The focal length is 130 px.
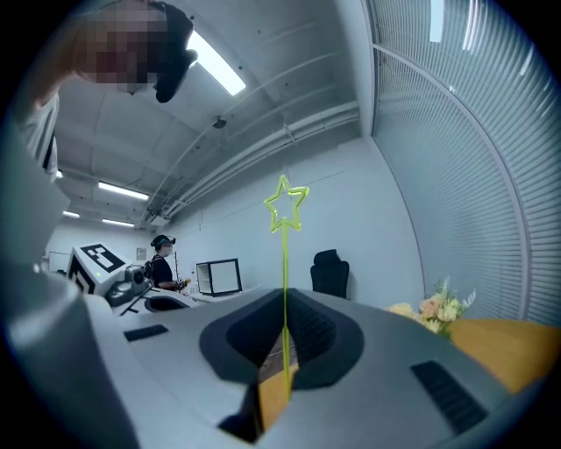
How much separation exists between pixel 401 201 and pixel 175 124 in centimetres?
379.3

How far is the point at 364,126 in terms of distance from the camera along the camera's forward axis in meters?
1.444

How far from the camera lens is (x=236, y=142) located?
242.6 centimetres

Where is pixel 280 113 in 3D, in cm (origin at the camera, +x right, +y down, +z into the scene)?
(-7.6, -200.3, 204.3)

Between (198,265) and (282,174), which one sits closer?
(198,265)

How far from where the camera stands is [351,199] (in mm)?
1653

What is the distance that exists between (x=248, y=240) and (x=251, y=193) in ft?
2.911

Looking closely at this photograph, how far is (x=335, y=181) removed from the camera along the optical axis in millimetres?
1795

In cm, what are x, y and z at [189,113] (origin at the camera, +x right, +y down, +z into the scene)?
(-163.9, -188.7, 161.8)

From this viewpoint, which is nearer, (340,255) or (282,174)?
(340,255)

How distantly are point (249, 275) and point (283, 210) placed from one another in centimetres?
126.0

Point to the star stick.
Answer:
(285, 281)

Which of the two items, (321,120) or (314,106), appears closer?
(321,120)

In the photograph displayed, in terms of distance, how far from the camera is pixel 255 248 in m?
2.196

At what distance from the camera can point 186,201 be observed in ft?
9.064

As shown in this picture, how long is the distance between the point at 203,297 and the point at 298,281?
1.379 meters

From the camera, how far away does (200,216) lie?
3069 mm

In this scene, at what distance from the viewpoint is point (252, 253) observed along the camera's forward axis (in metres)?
2.206
